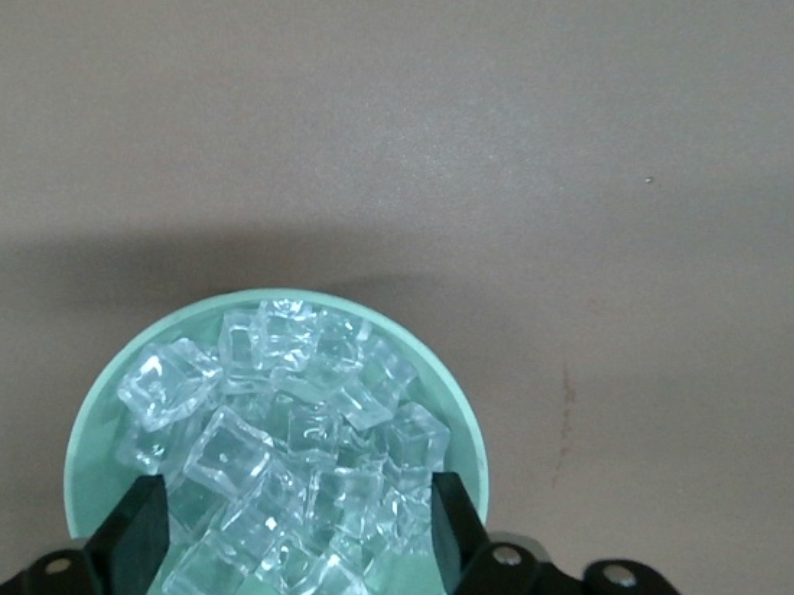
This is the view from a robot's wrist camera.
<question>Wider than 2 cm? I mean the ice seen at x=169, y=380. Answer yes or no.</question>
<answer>yes</answer>
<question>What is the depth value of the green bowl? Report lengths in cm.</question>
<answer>18.4</answer>
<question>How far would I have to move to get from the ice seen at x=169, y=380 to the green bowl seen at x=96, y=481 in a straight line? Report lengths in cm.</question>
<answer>4.1</answer>
